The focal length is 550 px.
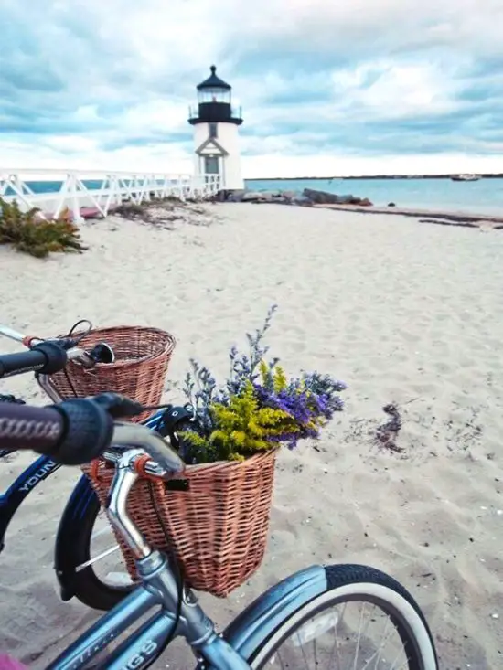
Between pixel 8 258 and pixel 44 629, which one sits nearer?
pixel 44 629

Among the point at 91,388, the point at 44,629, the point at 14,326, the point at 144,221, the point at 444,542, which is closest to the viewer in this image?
the point at 91,388

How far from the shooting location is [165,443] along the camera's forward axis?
3.26 ft

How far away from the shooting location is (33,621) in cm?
212

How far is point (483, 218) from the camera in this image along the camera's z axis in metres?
18.9

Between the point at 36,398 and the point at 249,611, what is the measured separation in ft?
10.3

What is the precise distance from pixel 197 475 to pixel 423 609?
1479 millimetres

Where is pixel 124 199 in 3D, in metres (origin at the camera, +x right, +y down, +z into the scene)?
(-3.69, -3.94, 16.03)

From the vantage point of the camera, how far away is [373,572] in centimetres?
131

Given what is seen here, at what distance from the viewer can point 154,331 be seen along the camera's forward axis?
6.63 feet

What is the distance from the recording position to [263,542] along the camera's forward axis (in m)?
1.37

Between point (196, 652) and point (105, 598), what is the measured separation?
3.29ft

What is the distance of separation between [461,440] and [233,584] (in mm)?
2389

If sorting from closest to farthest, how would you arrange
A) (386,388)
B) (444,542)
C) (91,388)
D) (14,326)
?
(91,388) < (444,542) < (386,388) < (14,326)

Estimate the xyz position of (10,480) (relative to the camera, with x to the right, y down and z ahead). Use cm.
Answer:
(-130, 78, 296)

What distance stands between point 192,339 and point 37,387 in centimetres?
145

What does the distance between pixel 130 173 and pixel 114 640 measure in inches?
628

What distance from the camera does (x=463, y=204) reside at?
36.6 meters

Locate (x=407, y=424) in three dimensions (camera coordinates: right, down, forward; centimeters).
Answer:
(99, 57, 350)

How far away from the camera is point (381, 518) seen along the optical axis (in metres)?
2.65

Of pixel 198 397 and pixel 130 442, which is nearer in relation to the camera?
pixel 130 442

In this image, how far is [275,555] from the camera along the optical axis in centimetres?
243

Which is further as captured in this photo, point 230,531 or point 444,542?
point 444,542
